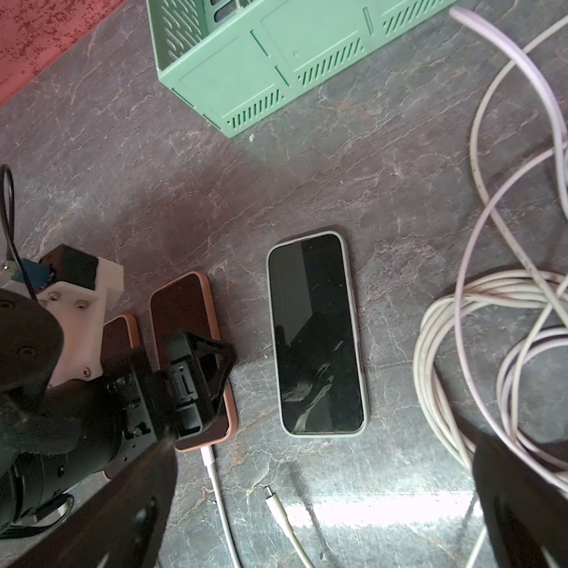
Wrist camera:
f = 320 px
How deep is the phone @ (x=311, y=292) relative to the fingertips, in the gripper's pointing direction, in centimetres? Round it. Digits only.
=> 17
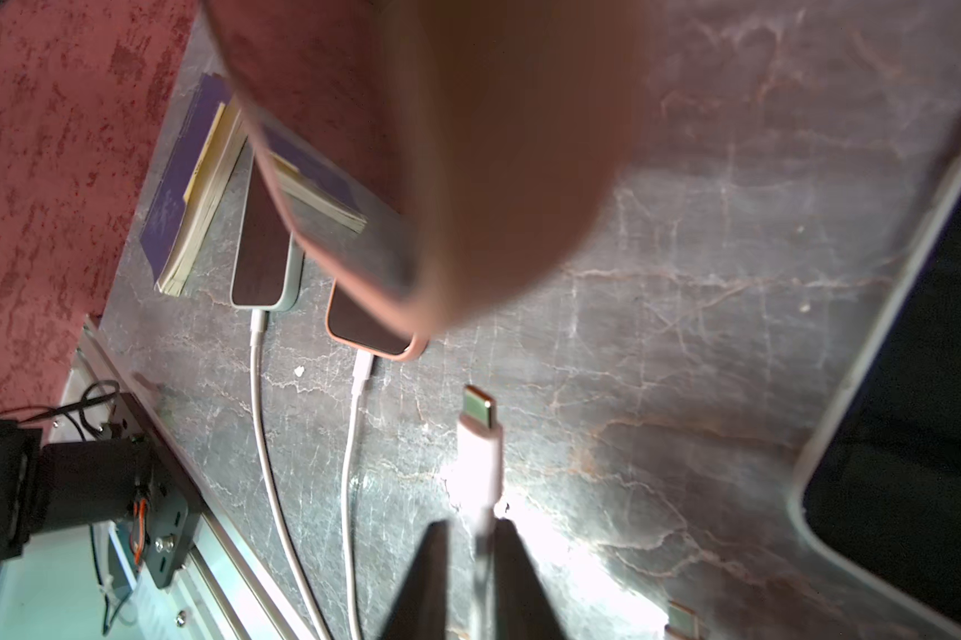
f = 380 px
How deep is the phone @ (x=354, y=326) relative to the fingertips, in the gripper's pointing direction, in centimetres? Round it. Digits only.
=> 13
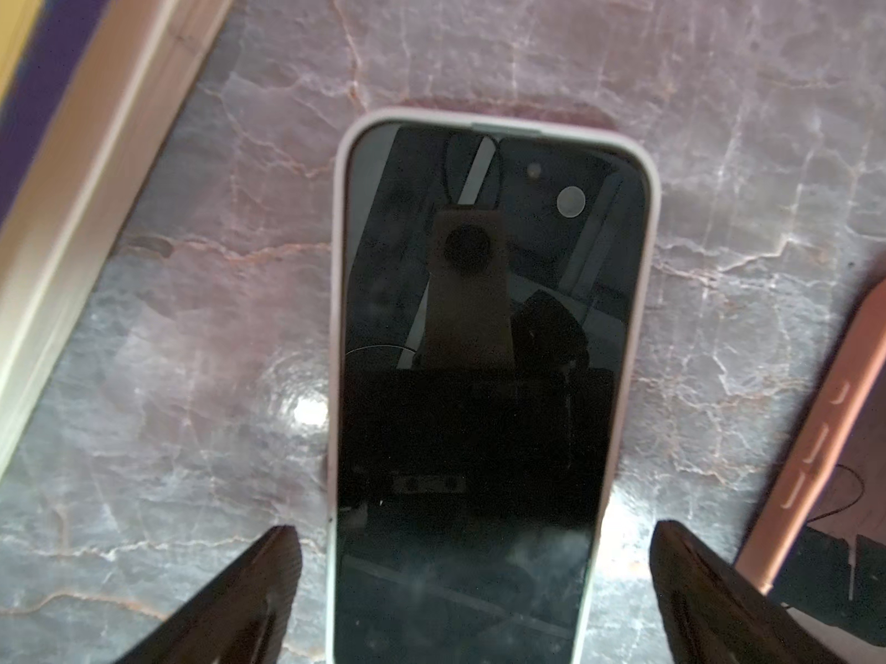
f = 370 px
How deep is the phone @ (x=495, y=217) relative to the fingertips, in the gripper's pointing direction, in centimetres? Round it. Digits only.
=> 3
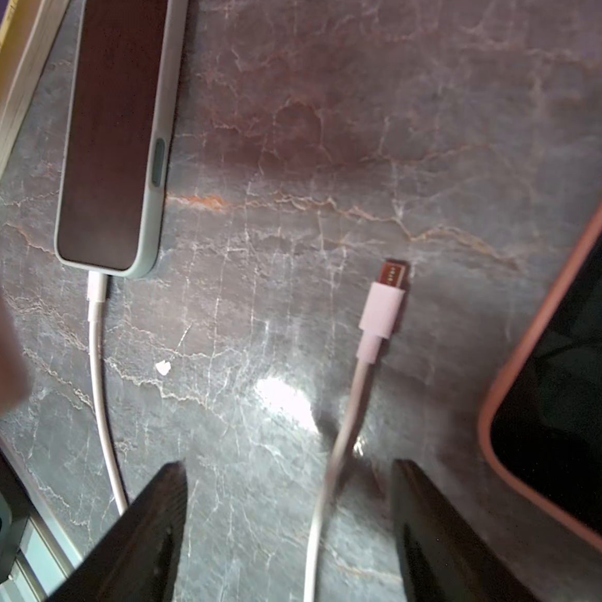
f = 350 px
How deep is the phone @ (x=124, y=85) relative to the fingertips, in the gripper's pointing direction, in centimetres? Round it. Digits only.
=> 14
